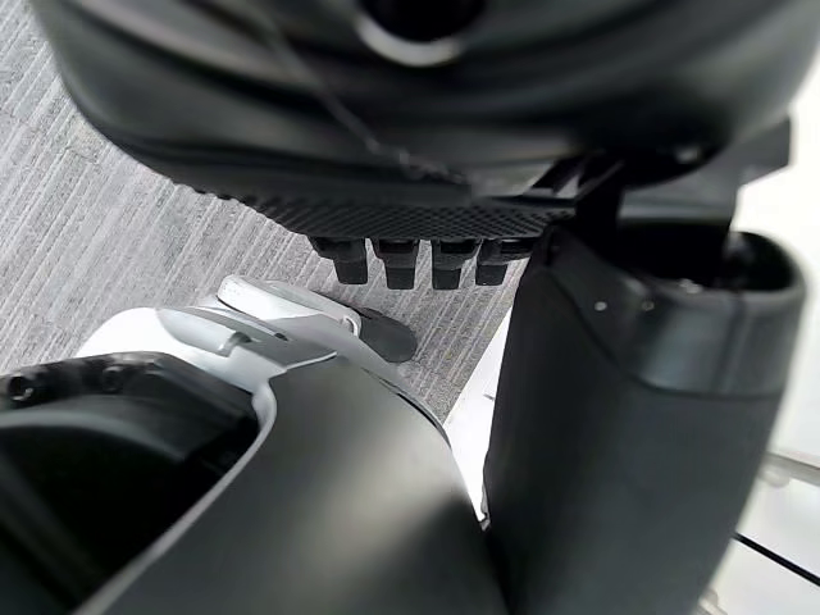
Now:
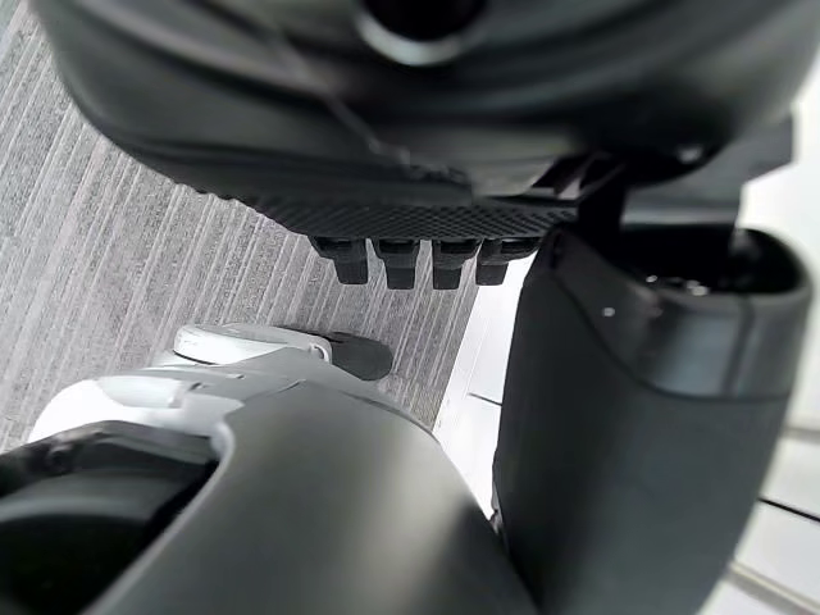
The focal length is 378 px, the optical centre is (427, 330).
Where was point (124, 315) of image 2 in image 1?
[179, 254]
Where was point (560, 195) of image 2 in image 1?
on the gripper
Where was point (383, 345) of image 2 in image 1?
[411, 330]
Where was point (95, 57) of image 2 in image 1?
on the gripper
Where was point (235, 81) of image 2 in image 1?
on the gripper
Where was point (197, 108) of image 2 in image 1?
on the gripper
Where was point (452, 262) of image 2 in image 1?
on the gripper
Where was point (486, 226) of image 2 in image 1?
on the gripper
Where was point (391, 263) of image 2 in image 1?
on the gripper
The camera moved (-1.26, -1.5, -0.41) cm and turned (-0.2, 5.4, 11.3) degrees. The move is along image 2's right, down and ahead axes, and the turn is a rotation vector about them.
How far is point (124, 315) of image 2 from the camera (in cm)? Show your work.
In image 1: (179, 254)
Lens distortion: small
Without the rotation = (179, 254) rotated by (0.2, -5.4, -11.3) degrees = (113, 304)
Parallax in x = 113 − 124 = -11 px
Pixels from centre = 113 − 427 = -314 px
Depth = (focal length × move right − pixels from centre × move ahead) ÷ parallax = (378 × (-1.26) − (-314) × (-0.41)) ÷ (-11) = (-476.28 − 128.74) ÷ (-11) = -605.02 ÷ (-11) = 55.0 cm
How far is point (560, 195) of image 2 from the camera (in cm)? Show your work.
In image 1: it moves with the camera, so can't triangulate
Depth ≈ 6.3 cm
